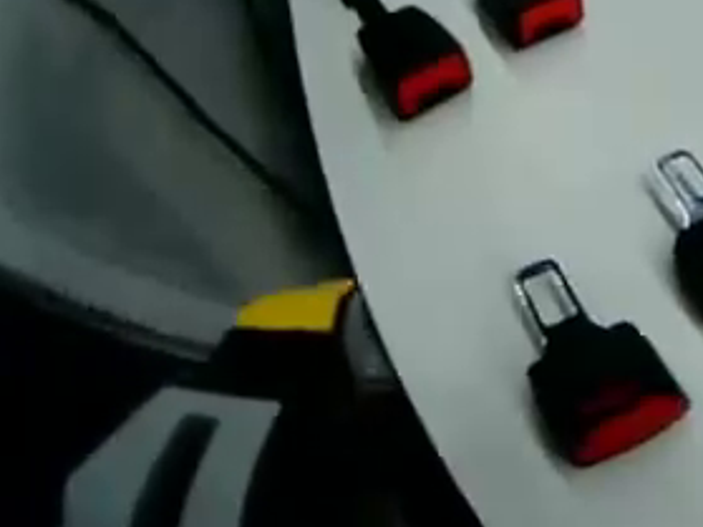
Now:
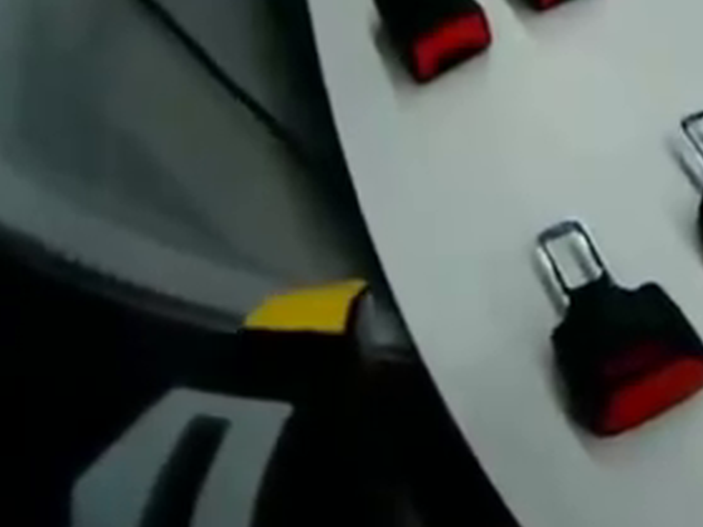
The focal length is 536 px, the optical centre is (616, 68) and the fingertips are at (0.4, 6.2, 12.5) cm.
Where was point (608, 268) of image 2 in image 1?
[584, 306]
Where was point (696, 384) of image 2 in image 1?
[670, 418]
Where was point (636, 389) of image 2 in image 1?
[611, 423]
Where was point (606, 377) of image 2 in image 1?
[583, 412]
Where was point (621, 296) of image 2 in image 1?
[596, 333]
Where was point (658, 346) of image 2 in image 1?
[632, 382]
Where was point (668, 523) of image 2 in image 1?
out of view
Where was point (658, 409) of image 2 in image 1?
[633, 442]
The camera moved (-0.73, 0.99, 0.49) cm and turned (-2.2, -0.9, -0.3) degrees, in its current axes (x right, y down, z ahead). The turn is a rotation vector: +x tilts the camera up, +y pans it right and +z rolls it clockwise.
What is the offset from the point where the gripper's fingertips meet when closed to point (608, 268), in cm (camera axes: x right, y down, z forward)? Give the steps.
Match in image 1: (584, 306)
Lens distortion: too large to triangulate
Estimated depth: about 21.9 cm
Right of the camera: about -0.3 cm
Down from the camera: about 8.6 cm
From the fingertips = (right, down, depth) - fingertips = (-0.3, 8.6, 21.9) - (0.4, 6.2, 12.5) = (-0.7, 2.4, 9.4) cm
Between the fingers? no
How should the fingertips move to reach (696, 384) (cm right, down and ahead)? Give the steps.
Match in image 1: (670, 418)
Lens distortion: too large to triangulate
Estimated depth: about 16.9 cm
Right of the camera: about 2.9 cm
Down from the camera: about 11.5 cm
From the fingertips = (right, down, depth) - fingertips = (2.9, 11.5, 16.9) - (0.4, 6.2, 12.5) = (2.5, 5.3, 4.4) cm
Between the fingers? no
